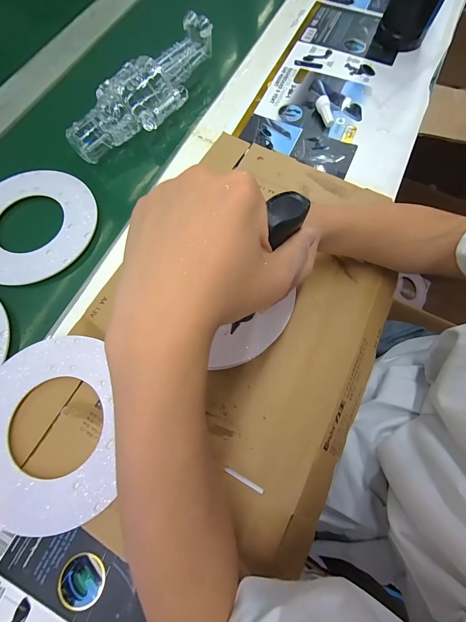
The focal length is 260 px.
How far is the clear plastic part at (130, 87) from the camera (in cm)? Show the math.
Opposite edges: (69, 143), (212, 26)
True size ≈ 29.2 cm
Apparent size = √((212 − 69)² + (143 − 26)²) = 185 px
Depth = focal length × true size / apparent size = 260 × 29.2 / 185 = 41.0 cm
